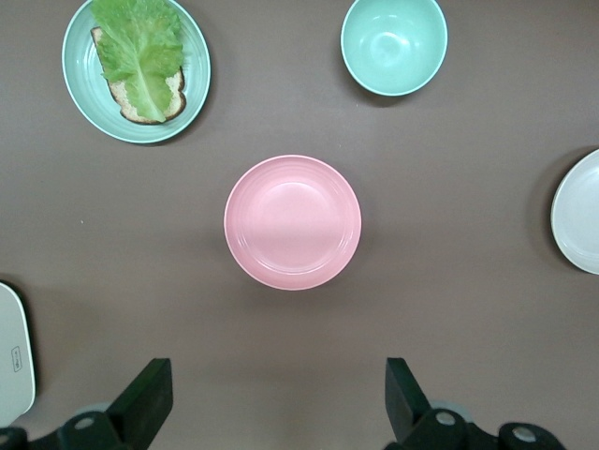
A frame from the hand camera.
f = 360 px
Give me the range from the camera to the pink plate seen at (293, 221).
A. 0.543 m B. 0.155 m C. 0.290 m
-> A
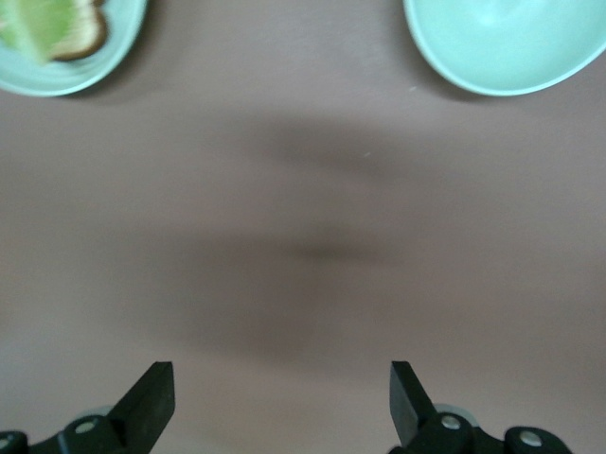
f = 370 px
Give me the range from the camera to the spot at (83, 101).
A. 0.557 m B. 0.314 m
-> B
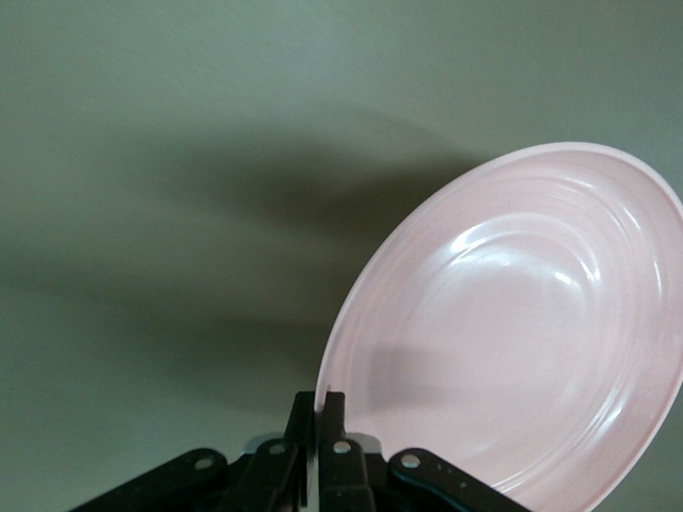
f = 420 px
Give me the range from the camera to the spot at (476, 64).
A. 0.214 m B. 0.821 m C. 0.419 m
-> A
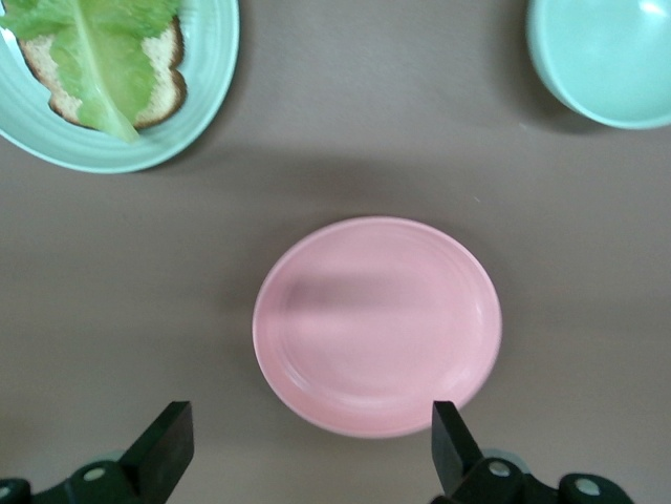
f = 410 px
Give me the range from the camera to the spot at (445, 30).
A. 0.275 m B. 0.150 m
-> A
